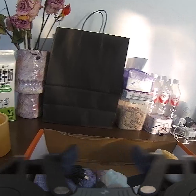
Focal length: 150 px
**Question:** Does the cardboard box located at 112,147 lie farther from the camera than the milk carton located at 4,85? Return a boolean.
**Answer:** False

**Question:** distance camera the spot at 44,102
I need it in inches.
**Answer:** 18.8 in.

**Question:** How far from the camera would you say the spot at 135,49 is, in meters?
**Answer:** 0.583 m.

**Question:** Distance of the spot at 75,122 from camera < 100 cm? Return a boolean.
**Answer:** True

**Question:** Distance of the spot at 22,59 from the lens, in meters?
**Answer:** 0.422 m.

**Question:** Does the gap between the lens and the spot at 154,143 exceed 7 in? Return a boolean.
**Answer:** True

